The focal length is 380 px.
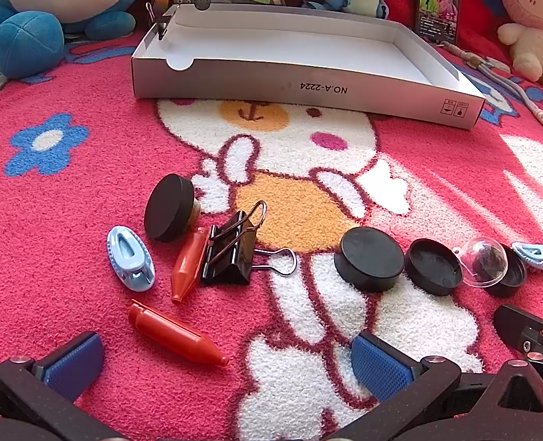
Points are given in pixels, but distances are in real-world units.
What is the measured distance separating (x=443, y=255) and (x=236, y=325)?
119 mm

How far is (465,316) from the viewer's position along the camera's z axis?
16.8 cm

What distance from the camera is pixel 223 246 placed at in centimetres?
17.1

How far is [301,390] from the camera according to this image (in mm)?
135

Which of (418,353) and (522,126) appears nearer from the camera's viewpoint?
(418,353)

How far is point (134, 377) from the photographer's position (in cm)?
13.1

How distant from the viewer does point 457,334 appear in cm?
16.0

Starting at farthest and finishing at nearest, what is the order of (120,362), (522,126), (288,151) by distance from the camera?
(522,126) > (288,151) > (120,362)

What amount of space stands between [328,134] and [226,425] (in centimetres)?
20.6

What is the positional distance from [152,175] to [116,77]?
159 millimetres

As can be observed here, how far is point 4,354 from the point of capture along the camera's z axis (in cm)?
12.6

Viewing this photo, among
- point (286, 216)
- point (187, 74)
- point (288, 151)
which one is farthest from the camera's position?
point (187, 74)

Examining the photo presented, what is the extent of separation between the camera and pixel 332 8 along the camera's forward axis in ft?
1.49

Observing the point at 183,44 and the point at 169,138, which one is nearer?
the point at 169,138

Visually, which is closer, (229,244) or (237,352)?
(237,352)

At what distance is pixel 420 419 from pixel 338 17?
48.7 cm

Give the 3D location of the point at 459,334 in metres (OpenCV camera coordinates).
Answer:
(0.091, 0.052, 0.160)

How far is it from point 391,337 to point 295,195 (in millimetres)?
97

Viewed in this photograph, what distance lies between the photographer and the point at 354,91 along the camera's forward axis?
288 mm

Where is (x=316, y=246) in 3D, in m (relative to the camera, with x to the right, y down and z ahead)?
(0.023, 0.013, 0.190)

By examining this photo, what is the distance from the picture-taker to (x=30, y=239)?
0.17 m

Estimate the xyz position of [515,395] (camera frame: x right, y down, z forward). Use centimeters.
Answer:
(6.6, 4.4, 7.8)

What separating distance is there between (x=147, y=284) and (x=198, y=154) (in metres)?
0.11
